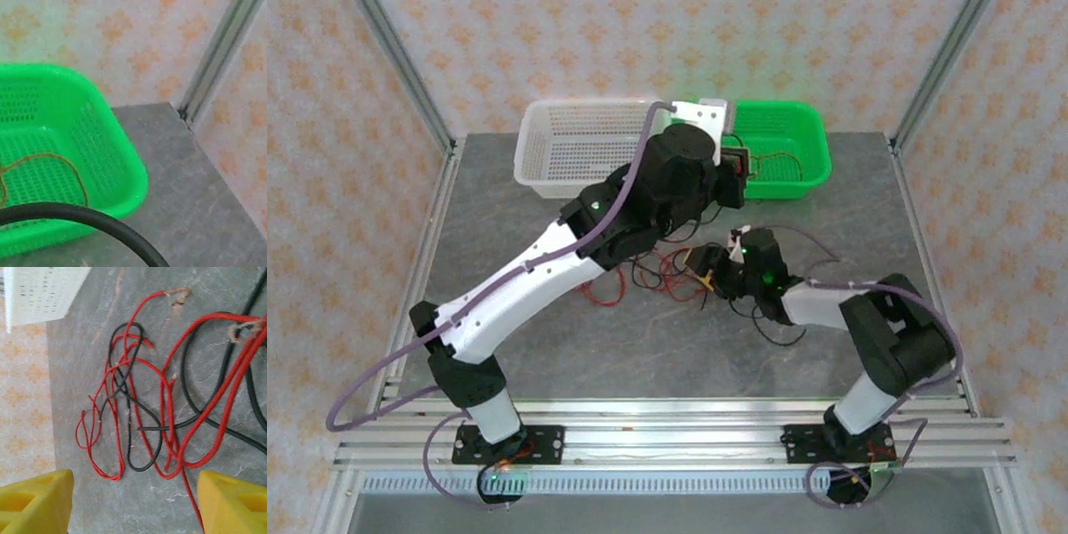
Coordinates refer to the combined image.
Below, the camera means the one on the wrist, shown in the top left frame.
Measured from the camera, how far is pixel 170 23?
73.2cm

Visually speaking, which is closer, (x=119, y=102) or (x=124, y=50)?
(x=124, y=50)

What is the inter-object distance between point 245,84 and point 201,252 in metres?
0.302

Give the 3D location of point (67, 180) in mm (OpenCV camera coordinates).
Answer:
(-91, 66, 658)

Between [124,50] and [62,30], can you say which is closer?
[62,30]

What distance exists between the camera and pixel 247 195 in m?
0.809

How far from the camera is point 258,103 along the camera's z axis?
30.16 inches

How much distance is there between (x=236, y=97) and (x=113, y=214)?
378 mm

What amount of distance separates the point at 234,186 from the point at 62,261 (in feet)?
1.252

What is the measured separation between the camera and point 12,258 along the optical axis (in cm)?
55.8

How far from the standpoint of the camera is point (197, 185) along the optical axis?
2.413ft

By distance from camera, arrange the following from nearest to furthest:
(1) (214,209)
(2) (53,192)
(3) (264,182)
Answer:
(2) (53,192) → (1) (214,209) → (3) (264,182)

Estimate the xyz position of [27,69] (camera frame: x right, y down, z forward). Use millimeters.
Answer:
(-142, -87, 655)

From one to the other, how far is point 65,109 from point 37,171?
100 millimetres

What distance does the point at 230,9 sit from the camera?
752 millimetres

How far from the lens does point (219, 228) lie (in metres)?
0.686

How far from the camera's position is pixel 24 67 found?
2.155 ft

